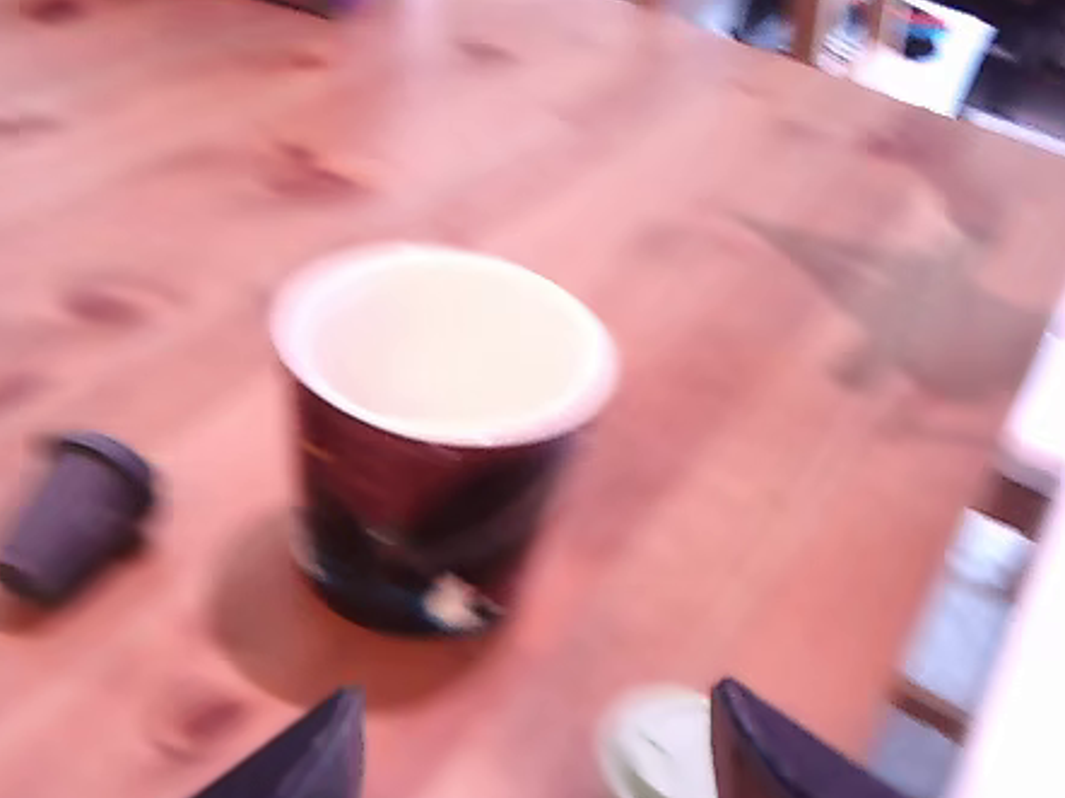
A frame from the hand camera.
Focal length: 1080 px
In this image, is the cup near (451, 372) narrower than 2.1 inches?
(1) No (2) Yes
1
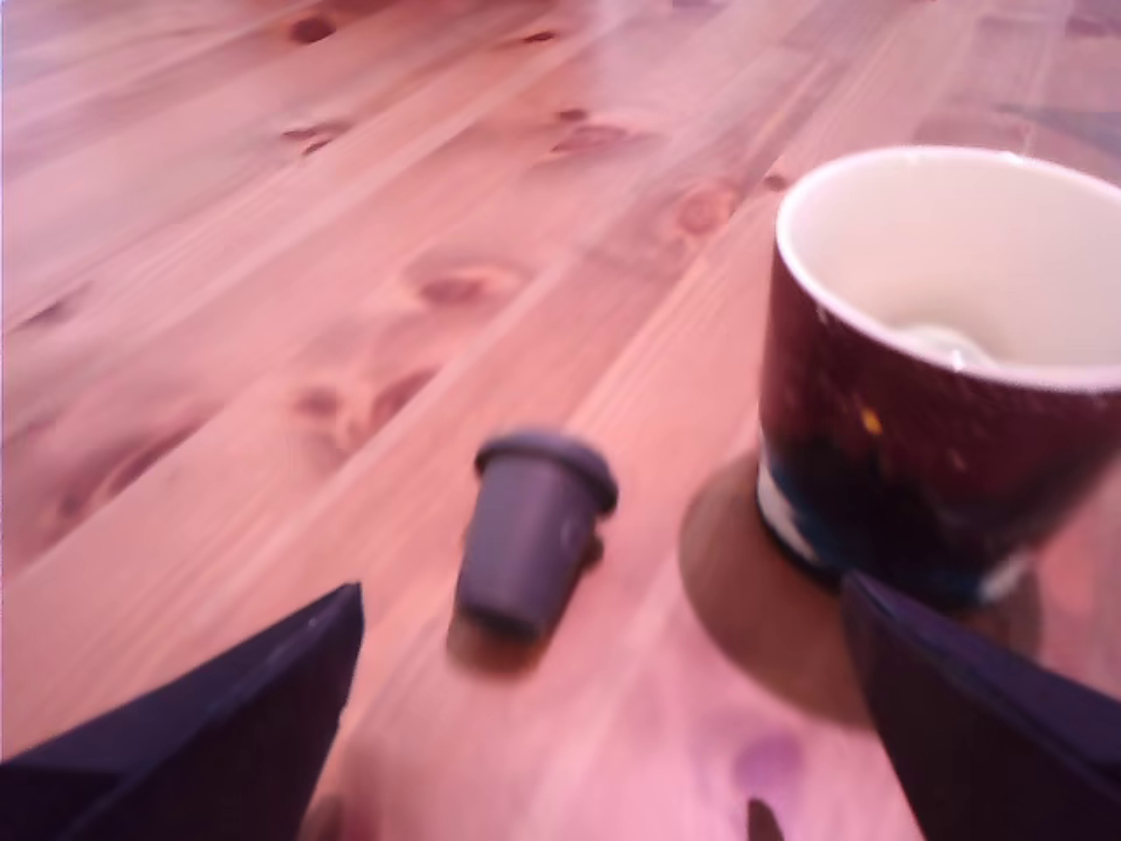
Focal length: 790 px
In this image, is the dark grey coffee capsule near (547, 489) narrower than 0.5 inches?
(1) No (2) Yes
1
